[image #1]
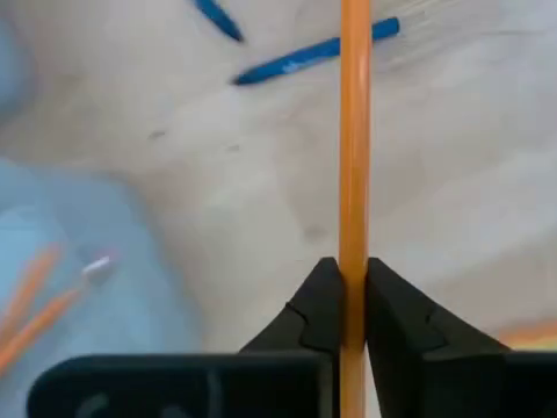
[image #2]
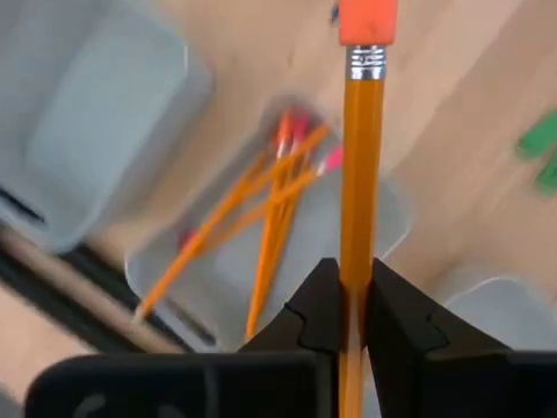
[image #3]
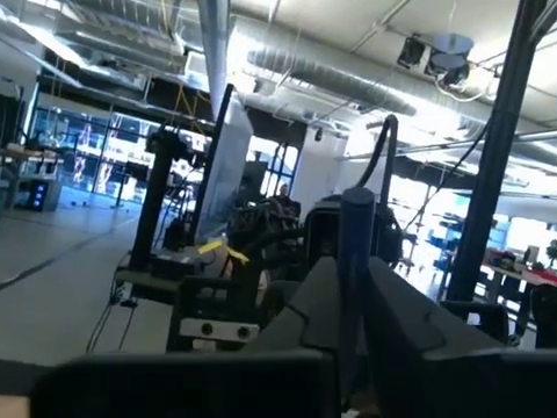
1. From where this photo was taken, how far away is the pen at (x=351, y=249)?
9.2 centimeters.
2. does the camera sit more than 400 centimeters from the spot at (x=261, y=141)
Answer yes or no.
Yes.
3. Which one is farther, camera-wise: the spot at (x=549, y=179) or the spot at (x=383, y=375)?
The spot at (x=549, y=179).
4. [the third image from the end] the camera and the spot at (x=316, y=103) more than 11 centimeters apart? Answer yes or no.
Yes.
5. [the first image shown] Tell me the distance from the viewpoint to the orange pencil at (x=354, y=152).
9.2 centimeters.
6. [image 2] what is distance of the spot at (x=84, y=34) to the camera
36.0 centimeters.
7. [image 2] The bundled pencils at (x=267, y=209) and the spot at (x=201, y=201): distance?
5.4 centimeters.
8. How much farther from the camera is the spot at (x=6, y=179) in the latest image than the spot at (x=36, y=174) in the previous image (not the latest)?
430.7 centimeters.
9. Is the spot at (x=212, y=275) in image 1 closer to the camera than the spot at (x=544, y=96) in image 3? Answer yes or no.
Yes.
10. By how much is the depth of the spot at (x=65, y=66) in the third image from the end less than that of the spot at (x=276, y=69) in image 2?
13.1 centimeters.
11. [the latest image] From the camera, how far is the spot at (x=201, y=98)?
515.8 centimeters.
